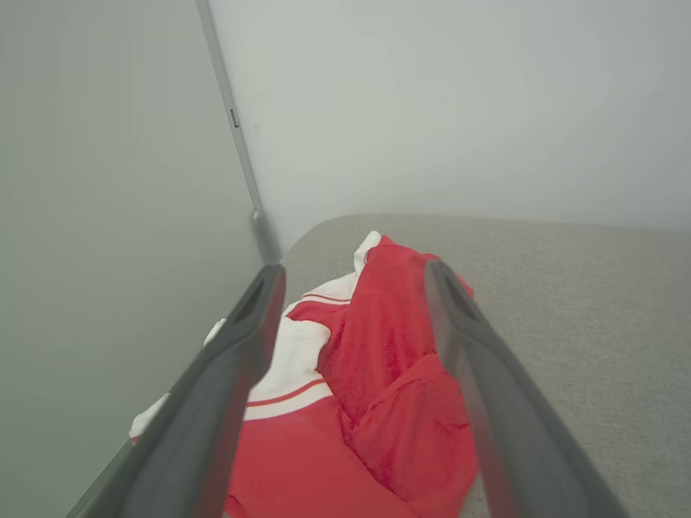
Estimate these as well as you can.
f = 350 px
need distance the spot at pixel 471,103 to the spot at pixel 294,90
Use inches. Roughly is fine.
13
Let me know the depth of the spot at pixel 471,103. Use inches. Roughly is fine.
23
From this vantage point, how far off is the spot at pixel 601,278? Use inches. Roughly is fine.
13
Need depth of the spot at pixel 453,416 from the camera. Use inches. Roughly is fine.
9
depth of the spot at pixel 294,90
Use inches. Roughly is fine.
27
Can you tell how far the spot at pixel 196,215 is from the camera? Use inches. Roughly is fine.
27
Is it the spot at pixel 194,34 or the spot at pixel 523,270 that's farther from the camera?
spot at pixel 194,34
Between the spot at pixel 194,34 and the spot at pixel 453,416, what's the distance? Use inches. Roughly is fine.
29
